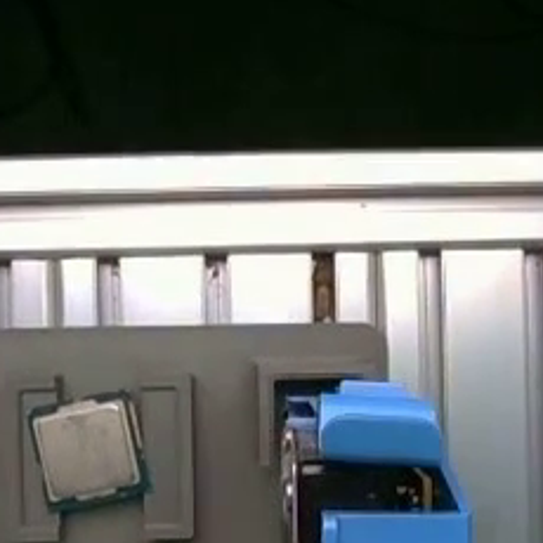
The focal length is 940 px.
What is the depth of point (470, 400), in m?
0.353
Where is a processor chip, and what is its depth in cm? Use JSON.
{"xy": [88, 447], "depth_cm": 32.6}
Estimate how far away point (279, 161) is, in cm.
34.7
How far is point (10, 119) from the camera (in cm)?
116.2
